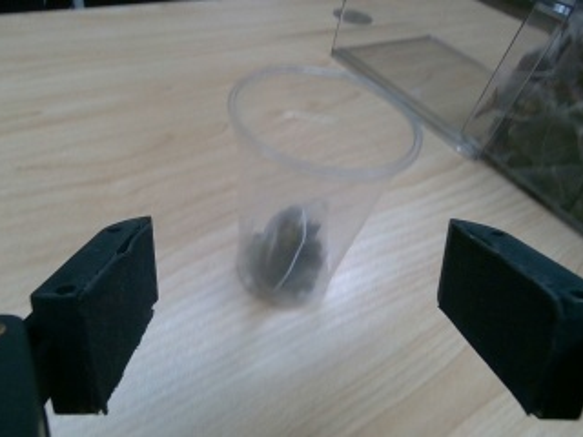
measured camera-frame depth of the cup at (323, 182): 13 centimeters.
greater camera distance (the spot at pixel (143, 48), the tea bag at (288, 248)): The spot at pixel (143, 48).
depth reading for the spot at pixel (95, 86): 29 centimeters.
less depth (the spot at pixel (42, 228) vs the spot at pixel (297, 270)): The spot at pixel (297, 270).
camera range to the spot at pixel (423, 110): 33 centimeters.
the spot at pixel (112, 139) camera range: 25 centimeters.
